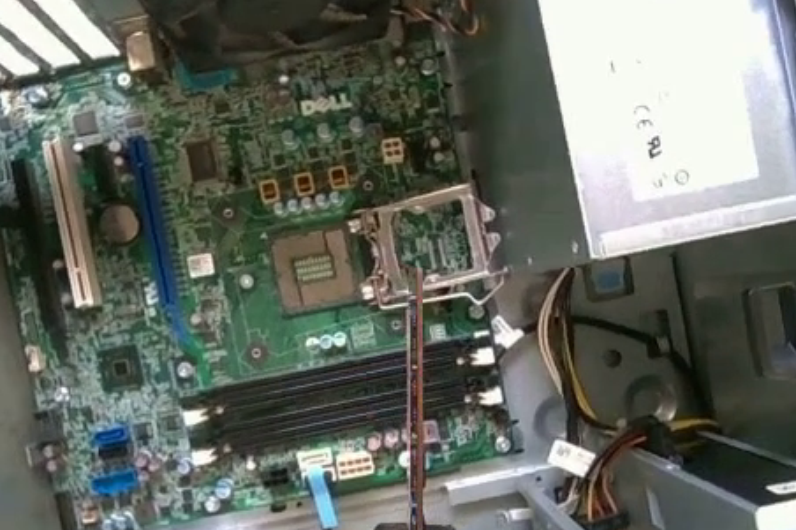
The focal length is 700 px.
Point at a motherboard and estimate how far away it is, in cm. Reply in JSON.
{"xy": [215, 231], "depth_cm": 36.5}
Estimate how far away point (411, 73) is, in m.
0.365
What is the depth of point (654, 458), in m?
0.314
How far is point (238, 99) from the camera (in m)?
0.365
